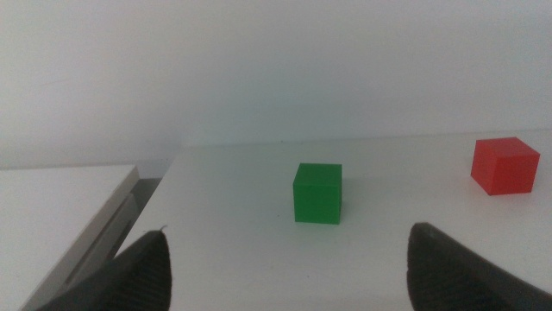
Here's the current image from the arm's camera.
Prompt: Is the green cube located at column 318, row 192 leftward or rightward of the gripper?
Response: Right.

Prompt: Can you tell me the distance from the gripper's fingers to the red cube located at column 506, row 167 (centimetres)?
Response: 42.9 centimetres.

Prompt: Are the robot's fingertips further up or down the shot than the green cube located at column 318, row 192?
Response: Down.

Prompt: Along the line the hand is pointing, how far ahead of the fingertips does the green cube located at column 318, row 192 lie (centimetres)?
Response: 28.6 centimetres.

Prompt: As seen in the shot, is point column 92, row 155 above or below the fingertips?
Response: Above.

